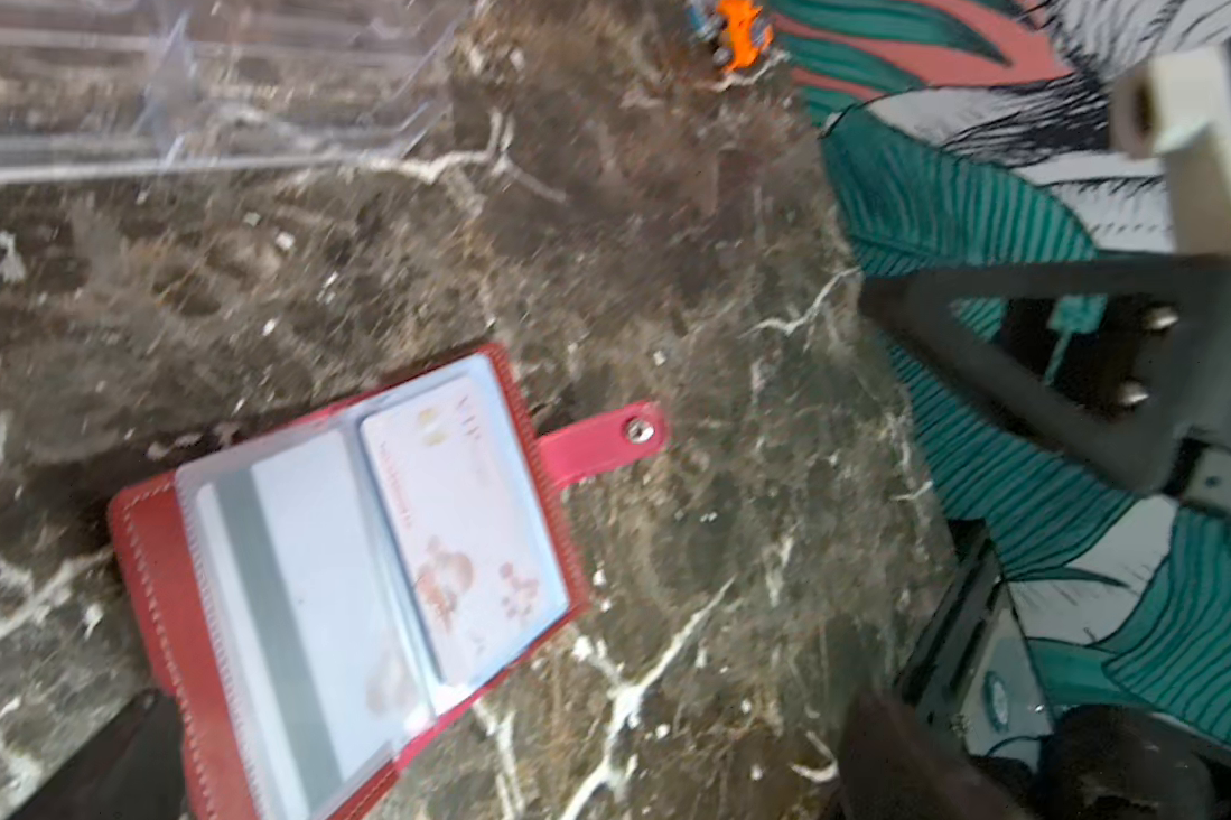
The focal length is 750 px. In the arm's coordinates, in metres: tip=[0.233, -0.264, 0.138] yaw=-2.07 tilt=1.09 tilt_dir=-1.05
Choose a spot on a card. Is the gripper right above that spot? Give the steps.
Card: pixel (454, 484)
Spot straight below the gripper: (114, 680)
Offset right in the picture ≈ 0.099 m
Offset up in the picture ≈ 0.055 m
Picture right, in the arm's axes = (cos(yaw), sin(yaw)) = (cos(-2.07), sin(-2.07)) = (-0.479, -0.878)
Picture up, in the arm's axes = (-sin(yaw), cos(yaw)) = (0.878, -0.479)
Move = offset right × picture right + offset up × picture up = 0.099 × (-0.479, -0.878) + 0.055 × (0.878, -0.479) = (0.001, -0.113) m
Goal = tip + move = (0.233, -0.264) + (0.001, -0.113) = (0.234, -0.377) m
Length of the move = √(0.001² + (-0.113)²) = 0.113 m
Lined up (within 0.02 m)? 0.113 ≥ 0.02, so no
